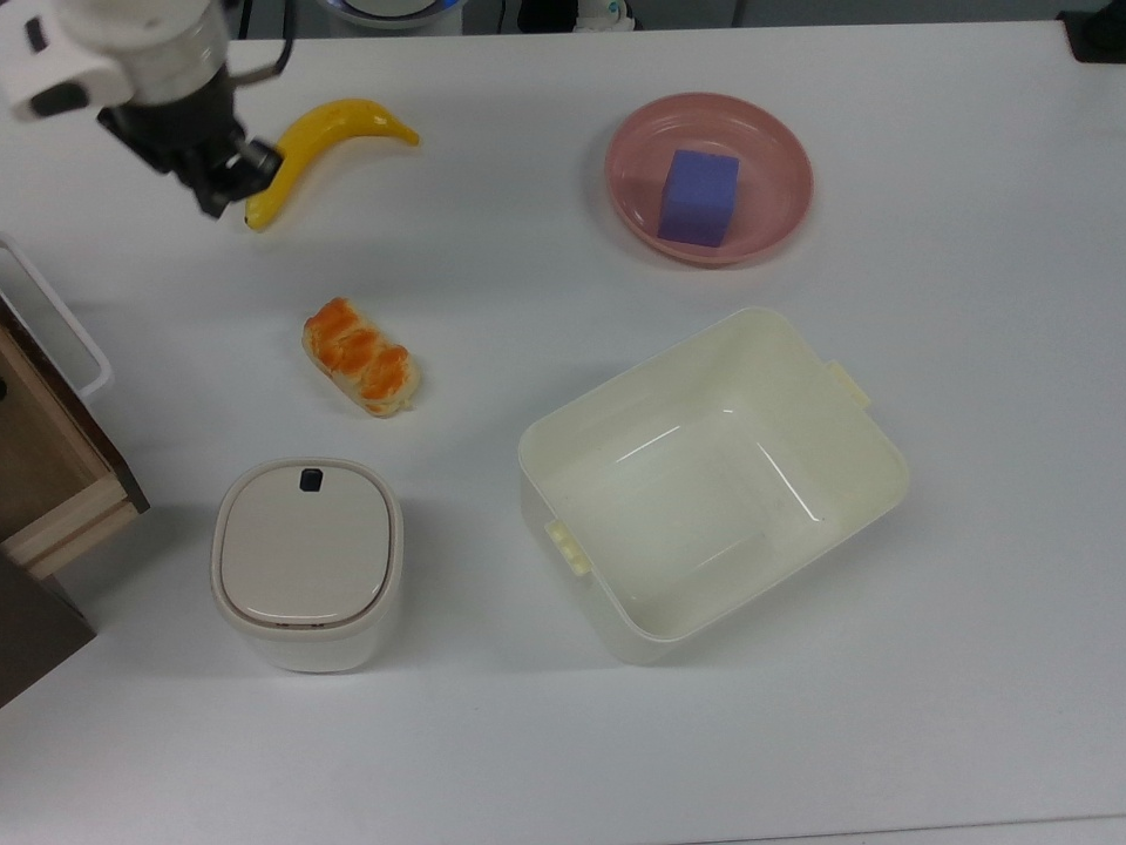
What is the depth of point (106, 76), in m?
0.555
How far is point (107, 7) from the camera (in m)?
0.514
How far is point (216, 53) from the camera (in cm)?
58.1
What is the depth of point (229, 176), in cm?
71.7
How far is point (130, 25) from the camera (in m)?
0.526
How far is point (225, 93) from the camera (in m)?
0.630
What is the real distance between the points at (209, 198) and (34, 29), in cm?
19.8
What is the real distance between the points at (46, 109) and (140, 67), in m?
0.061
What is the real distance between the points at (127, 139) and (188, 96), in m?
0.125
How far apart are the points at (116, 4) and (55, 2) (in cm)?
4.0
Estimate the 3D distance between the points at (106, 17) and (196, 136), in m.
0.117
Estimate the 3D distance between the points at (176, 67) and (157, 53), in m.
0.017
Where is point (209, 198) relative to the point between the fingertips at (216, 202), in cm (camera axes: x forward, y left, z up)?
-2.7, -0.2, -0.3
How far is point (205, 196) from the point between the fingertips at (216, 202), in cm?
3.1
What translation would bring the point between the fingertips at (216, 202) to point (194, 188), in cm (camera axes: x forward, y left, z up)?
-3.4, 0.7, 0.3
